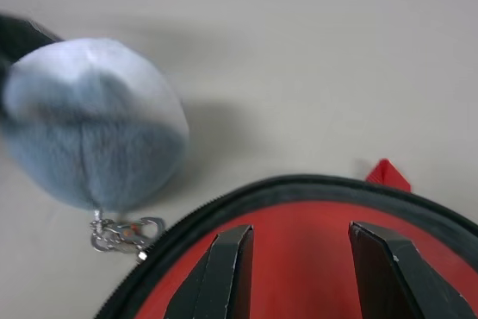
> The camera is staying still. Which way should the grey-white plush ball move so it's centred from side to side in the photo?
Right.
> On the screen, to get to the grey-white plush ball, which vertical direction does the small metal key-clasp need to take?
Up.
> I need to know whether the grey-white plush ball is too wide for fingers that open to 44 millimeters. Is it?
Yes.
